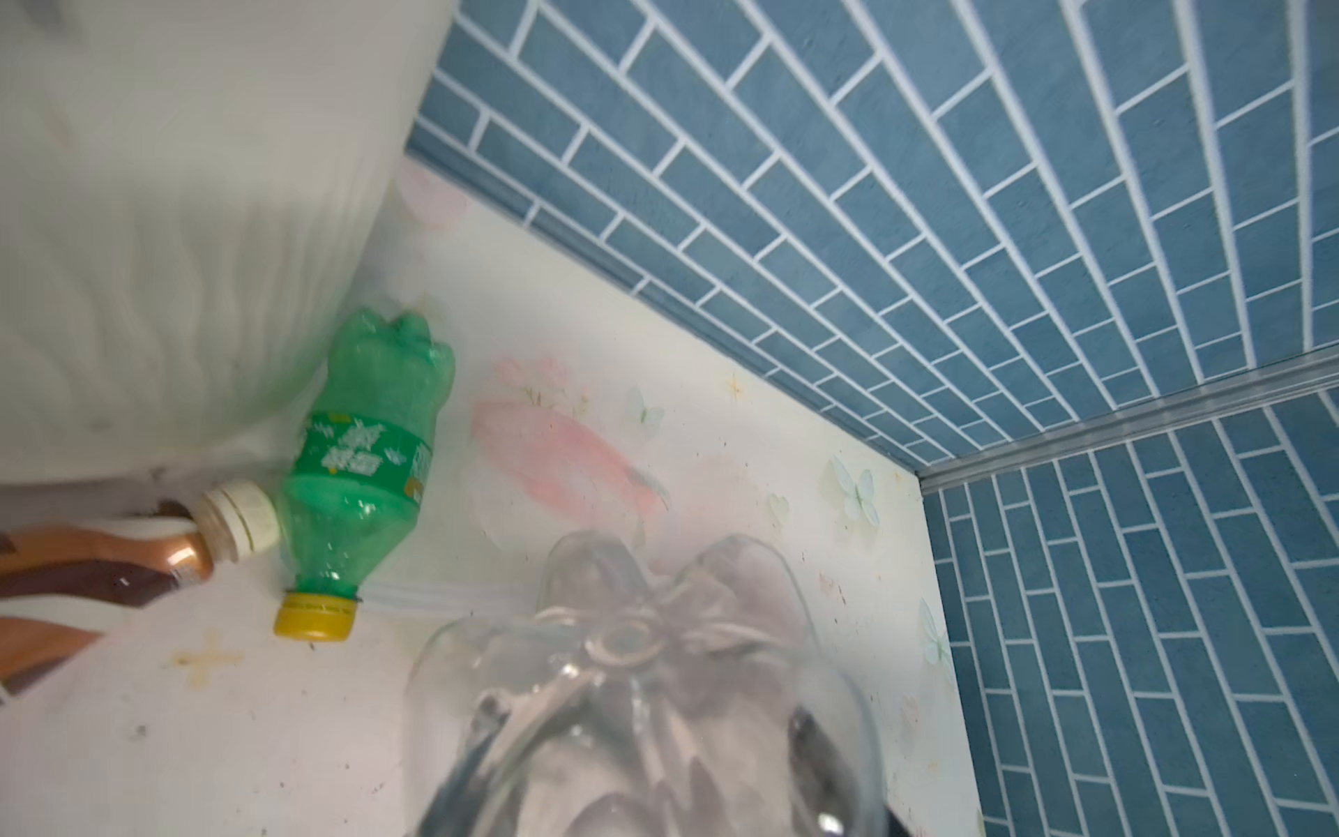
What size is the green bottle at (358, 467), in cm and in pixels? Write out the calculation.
Physical size ≈ 15.8 cm
Edges: (313, 640), (397, 318)
Size in pixels = sqrt((397 - 313)^2 + (640 - 318)^2) = 333 px
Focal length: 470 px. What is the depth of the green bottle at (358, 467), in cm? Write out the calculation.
Depth = focal length * physical size / size in pixels = 470 * 15.8 / 333 = 22.3 cm
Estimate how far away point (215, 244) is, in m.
0.113
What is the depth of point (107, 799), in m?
0.185
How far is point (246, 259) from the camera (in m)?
0.126
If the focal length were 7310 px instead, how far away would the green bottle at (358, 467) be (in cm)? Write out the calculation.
Depth = focal length * physical size / size in pixels = 7310 * 15.8 / 333 = 346.8 cm
